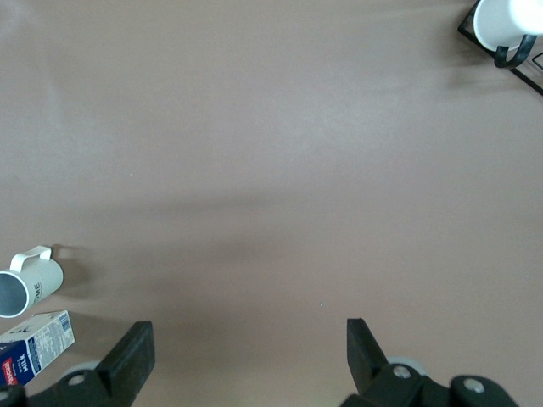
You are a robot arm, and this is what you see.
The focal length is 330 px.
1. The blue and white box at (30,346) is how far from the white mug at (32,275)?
11.7 centimeters
